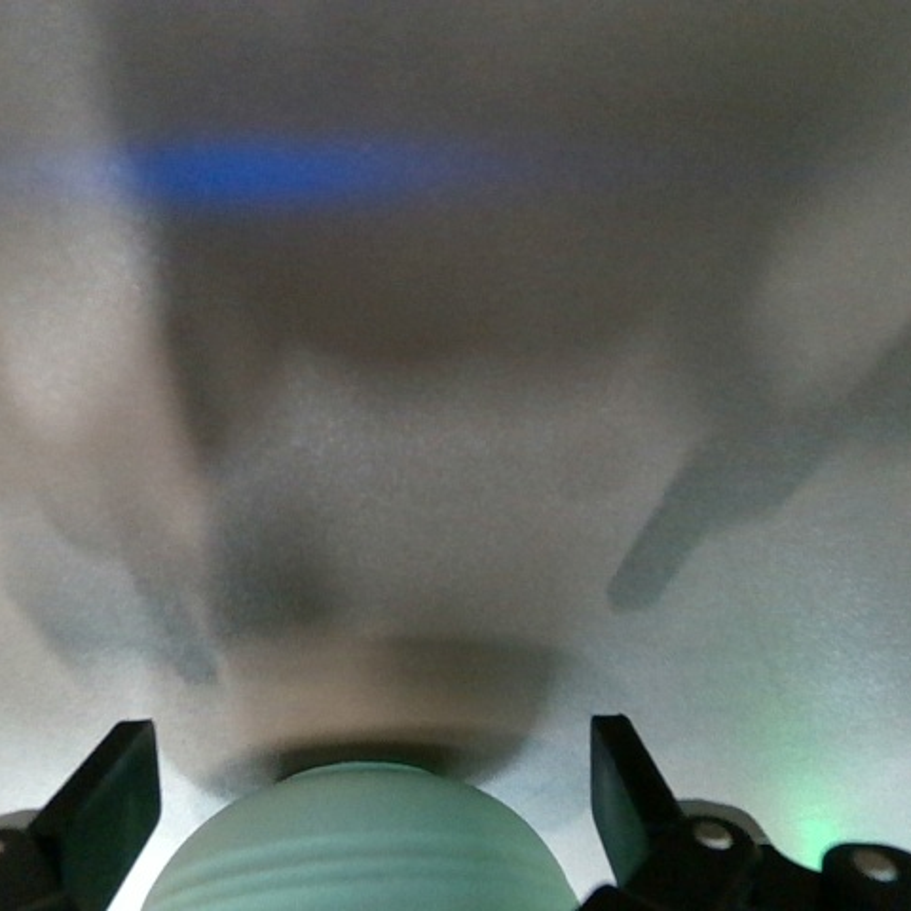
Looking through the gripper camera, what's the vertical distance between the gripper's aim line and the mint-green bowl at (352, 836), in inches? Leave out the unit. Count up as positive.
-0.4

